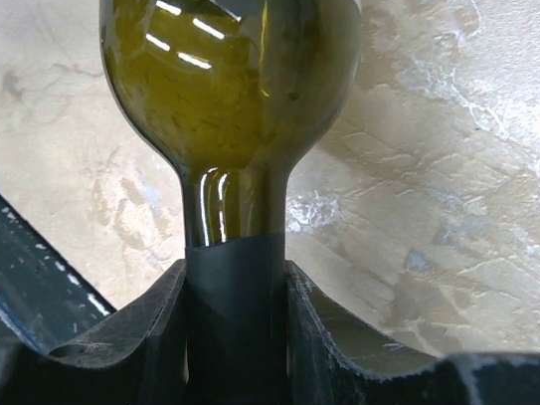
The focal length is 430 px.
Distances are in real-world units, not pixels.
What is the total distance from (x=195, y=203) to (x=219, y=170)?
11mm

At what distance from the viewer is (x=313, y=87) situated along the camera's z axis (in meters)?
0.109

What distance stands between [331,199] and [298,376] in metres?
0.090

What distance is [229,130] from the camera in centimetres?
10.7

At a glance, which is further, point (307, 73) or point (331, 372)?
point (307, 73)

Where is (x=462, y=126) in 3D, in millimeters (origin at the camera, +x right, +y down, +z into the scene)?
(70, -27, 163)

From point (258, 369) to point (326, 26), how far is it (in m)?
0.086

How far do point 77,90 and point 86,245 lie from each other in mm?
90

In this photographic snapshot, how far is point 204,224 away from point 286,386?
0.048 metres

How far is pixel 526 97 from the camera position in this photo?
15.4 centimetres

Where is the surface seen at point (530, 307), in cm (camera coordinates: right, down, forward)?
(9.2, 3.8, 15.8)

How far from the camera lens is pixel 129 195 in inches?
9.15

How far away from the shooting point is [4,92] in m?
0.271

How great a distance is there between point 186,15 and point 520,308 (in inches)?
5.86

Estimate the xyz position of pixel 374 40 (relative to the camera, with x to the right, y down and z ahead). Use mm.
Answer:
(40, -63, 174)

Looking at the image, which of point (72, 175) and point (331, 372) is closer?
point (331, 372)

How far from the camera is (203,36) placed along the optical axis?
0.330 feet

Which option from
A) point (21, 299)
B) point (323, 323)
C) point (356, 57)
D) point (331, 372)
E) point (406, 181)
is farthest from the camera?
point (21, 299)

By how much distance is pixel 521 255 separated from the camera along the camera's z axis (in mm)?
158

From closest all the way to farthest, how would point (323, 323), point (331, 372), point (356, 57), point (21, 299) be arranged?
1. point (331, 372)
2. point (323, 323)
3. point (356, 57)
4. point (21, 299)

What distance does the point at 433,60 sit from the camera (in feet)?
0.542

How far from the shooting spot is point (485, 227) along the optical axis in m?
0.162

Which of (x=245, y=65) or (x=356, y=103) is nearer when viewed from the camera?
(x=245, y=65)
